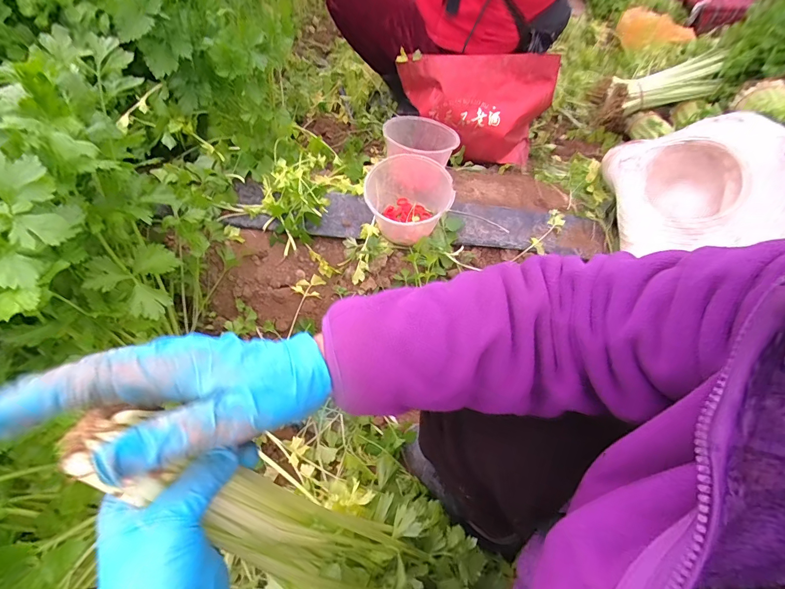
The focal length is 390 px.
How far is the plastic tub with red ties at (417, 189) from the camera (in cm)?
76.3
